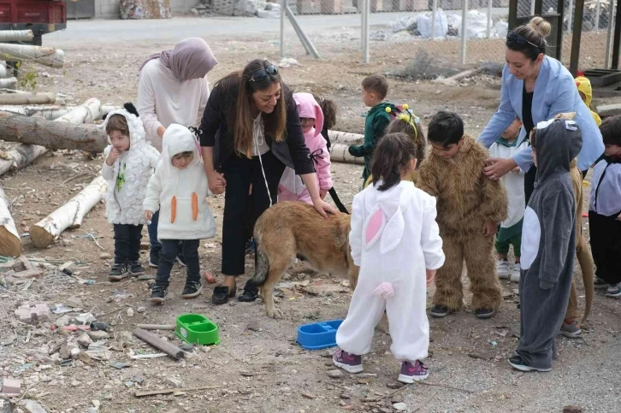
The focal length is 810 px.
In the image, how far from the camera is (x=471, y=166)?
227 inches

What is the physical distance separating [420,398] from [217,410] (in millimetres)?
1220

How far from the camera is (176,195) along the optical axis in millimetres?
6312

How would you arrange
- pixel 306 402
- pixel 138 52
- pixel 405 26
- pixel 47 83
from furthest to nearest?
pixel 405 26 > pixel 138 52 > pixel 47 83 > pixel 306 402

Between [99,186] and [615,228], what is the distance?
556cm

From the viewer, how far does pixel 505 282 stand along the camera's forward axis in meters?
7.05

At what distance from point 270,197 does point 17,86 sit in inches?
411

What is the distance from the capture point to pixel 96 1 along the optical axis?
1191 inches

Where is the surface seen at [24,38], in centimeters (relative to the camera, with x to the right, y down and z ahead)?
(-536, -314, 1512)

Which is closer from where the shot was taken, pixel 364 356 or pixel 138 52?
pixel 364 356

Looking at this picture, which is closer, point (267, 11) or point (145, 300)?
point (145, 300)

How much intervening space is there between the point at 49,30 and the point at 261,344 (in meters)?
14.5

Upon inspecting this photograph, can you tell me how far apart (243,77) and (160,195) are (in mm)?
1239

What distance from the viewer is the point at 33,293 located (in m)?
6.45

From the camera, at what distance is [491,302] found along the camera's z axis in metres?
6.09

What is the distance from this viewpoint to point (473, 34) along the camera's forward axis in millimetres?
26422

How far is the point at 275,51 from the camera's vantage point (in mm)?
22109

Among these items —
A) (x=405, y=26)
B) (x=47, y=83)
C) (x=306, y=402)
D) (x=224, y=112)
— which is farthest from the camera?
(x=405, y=26)

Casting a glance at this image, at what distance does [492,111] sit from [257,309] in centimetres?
912

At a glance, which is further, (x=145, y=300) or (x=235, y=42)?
(x=235, y=42)

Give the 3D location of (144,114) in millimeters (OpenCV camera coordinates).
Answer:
(-1444, -802, 7012)

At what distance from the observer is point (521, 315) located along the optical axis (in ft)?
17.5

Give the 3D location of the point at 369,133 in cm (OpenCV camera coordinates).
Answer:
(50, -62, 685)
